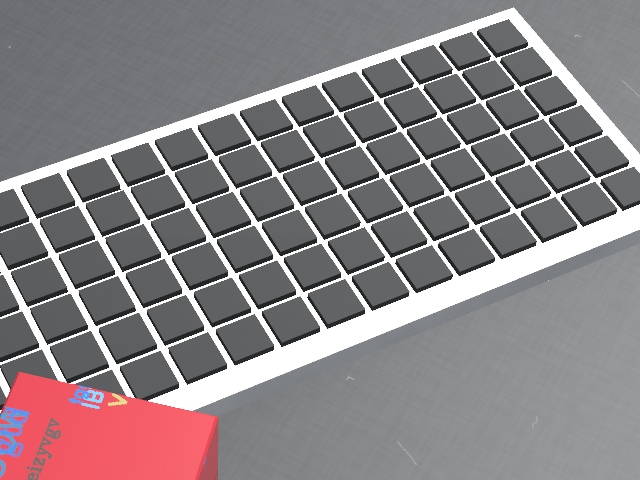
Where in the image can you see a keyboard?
[312,222]

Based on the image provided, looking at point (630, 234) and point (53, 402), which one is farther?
point (630, 234)

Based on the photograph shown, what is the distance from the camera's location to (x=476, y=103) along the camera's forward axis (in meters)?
0.690

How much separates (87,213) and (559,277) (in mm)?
186

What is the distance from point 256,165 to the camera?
0.657 meters

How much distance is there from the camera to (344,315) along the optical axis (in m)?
0.612

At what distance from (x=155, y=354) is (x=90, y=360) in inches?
0.92

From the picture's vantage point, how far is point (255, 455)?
1.941ft

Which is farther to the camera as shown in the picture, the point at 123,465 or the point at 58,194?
the point at 58,194

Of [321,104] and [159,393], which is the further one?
[321,104]

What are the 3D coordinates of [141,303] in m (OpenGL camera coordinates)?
(-0.066, -0.023, -0.613)

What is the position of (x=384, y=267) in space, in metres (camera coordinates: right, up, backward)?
(0.024, -0.010, -0.628)

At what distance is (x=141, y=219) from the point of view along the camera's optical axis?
0.640 meters

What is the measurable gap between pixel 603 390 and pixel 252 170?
0.528 ft

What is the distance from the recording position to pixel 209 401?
1.937 ft

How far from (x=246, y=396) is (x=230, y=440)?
1.7cm

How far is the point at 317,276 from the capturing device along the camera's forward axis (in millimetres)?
623

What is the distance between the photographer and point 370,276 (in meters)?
0.625
